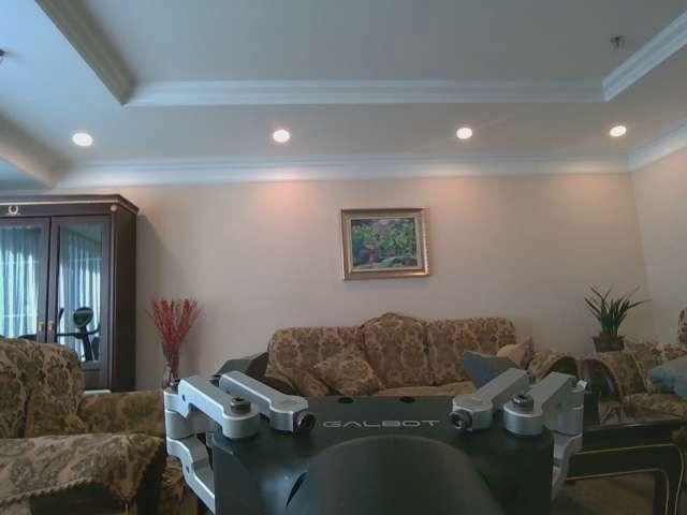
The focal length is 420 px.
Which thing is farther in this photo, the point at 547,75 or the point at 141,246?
the point at 141,246

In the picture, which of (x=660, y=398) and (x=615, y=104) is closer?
(x=660, y=398)

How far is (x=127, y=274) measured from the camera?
3.417 metres

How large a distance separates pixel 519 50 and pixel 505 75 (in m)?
0.289

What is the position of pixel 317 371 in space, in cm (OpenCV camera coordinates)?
(-21.1, 80.3, 315.0)

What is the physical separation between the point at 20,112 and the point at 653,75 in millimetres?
4287

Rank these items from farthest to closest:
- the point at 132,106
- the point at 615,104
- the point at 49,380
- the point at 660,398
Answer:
the point at 615,104 > the point at 132,106 > the point at 660,398 > the point at 49,380

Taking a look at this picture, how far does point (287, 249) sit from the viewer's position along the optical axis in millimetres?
3773

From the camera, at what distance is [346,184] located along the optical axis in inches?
154.29

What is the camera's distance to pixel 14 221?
3178 millimetres

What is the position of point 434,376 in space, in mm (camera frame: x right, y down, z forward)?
(712, 901, 3396)

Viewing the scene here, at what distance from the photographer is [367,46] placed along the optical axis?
2.561 metres

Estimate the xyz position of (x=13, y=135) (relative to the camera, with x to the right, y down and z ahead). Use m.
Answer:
(-2.437, -0.943, 3.074)

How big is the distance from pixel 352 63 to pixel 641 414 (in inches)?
101.72

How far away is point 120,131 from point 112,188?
27.67 inches

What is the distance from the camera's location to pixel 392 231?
3.879 metres

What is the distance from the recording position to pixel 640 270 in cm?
407.0

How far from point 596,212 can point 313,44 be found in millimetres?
3198

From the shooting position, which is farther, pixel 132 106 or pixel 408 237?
pixel 408 237

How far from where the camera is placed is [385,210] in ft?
12.759

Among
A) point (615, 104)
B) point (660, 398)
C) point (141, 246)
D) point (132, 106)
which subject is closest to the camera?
point (660, 398)

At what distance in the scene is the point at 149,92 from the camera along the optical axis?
9.205ft

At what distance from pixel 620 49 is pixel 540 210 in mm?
1596
